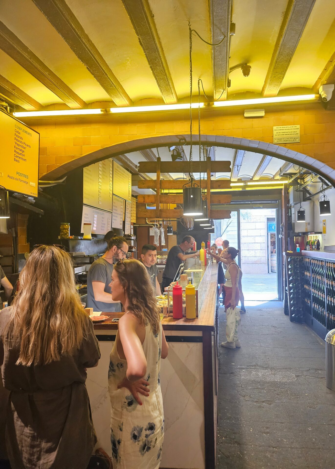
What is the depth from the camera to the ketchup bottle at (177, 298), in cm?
260.7
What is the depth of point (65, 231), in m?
5.004
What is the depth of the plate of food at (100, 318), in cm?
260.7
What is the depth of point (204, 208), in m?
5.680
